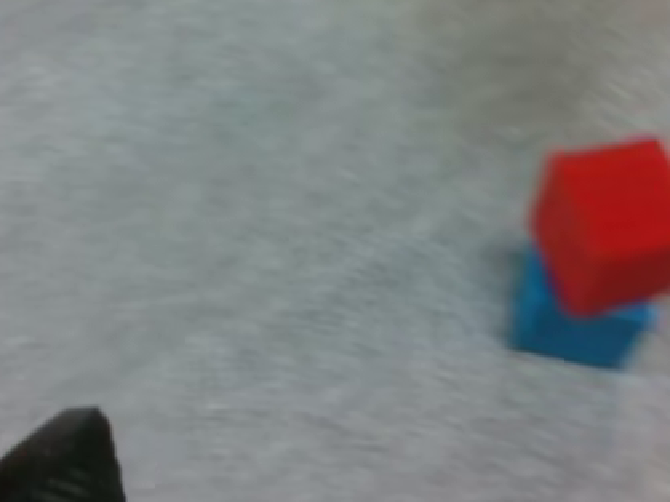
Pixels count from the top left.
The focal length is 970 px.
Operator: Relative to the camera, is the spot at (301, 64) nearer than the spot at (203, 365)?
Robot: no
Operator: depth from camera for the spot at (227, 402)
Robot: about 332 mm
Operator: How far from the camera would you say the spot at (635, 350) is?
Robot: about 350 mm
